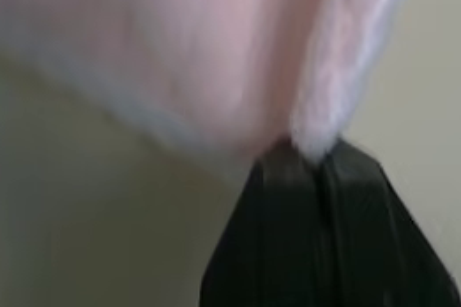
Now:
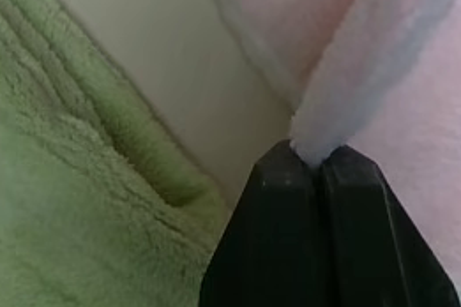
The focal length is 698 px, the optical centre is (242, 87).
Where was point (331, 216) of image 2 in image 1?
on the gripper
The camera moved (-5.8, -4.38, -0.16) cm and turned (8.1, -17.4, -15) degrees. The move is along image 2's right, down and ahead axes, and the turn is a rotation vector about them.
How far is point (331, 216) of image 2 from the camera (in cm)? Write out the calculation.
Same point in image 1: it moves with the camera, so can't triangulate
Depth by eye: about 9.1 cm
